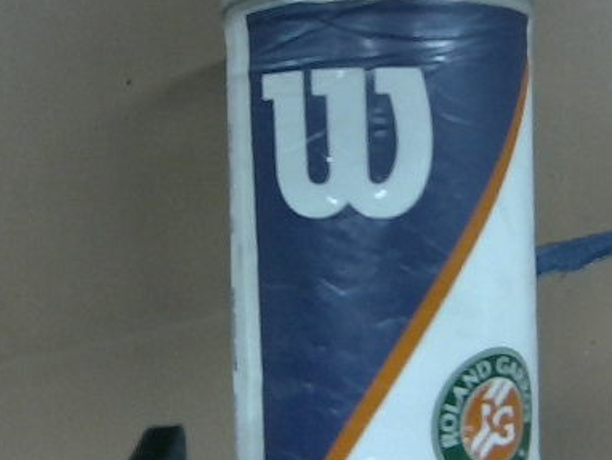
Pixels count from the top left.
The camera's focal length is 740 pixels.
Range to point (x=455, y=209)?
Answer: About 14.8 cm
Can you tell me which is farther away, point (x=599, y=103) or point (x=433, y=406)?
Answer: Point (x=599, y=103)
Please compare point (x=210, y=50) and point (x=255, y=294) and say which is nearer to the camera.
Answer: Point (x=255, y=294)
